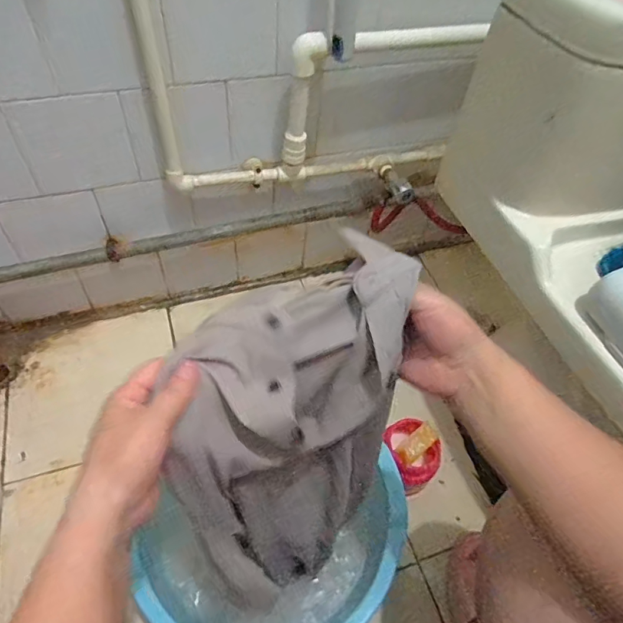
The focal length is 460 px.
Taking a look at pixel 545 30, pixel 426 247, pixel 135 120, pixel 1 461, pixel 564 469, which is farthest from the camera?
pixel 426 247

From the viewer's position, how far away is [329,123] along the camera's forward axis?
2.702 feet

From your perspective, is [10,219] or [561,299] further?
[10,219]

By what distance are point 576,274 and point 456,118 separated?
0.874ft

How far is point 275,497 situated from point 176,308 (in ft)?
1.991

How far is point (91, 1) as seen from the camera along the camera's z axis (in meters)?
0.536

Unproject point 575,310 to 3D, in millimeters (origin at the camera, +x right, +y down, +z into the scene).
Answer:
(285, -1, 500)

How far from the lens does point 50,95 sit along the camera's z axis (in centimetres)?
60.1

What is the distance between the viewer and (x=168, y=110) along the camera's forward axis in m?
0.647

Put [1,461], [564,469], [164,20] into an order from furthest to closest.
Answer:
[1,461], [164,20], [564,469]

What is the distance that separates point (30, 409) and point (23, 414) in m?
0.013

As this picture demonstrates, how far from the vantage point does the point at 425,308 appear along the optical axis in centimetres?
34.0

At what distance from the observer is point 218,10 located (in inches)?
23.22

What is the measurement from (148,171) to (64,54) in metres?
0.190

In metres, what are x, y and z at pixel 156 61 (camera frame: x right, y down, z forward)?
(-0.205, -0.331, 0.597)

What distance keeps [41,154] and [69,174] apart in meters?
0.048

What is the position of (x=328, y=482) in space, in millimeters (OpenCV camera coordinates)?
(16, 168, 448)

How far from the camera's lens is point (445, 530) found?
0.732 metres

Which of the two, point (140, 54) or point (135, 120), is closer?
point (140, 54)

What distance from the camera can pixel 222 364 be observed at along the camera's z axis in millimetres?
339

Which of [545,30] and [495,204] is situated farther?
[495,204]

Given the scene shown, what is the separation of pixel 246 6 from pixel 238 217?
34.3cm

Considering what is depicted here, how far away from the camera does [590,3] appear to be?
0.434 metres
